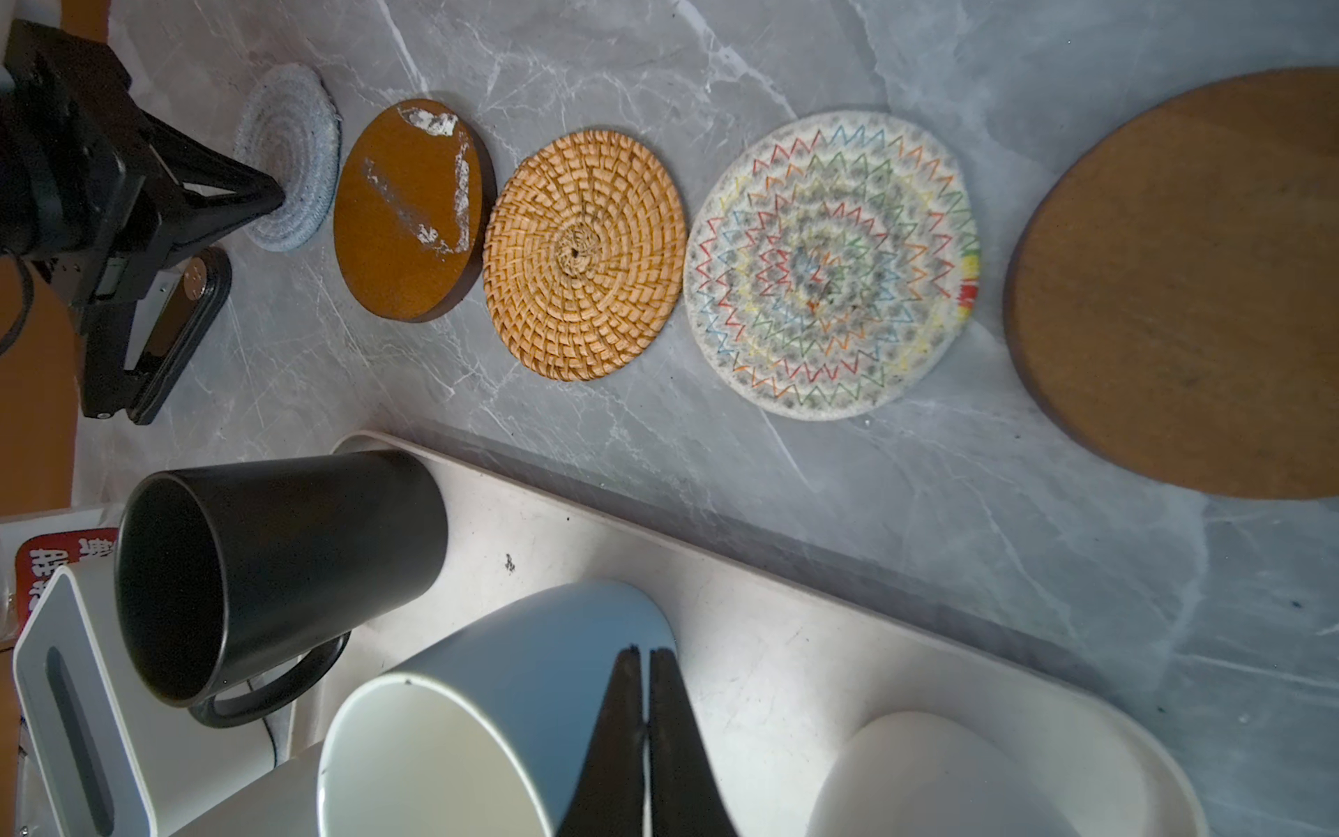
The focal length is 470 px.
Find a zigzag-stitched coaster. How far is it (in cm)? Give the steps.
Position in the image: (831, 263)
Edge pixels: (794, 121), (867, 413)
Apparent size = √((867 − 794)² + (413 − 121)²) = 301 px
Physical size ≈ 10.7 cm
Depth = focal length × physical size ÷ apparent size = 470 × 10.7 ÷ 301 = 16.7 cm
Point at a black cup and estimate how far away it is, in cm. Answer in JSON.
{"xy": [305, 521], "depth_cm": 19.2}
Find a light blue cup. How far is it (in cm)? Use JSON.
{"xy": [507, 653], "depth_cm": 13.1}
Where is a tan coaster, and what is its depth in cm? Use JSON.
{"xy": [584, 252], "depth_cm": 21.6}
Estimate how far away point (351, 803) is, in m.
0.135
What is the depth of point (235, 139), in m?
0.329
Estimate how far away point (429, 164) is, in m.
0.243
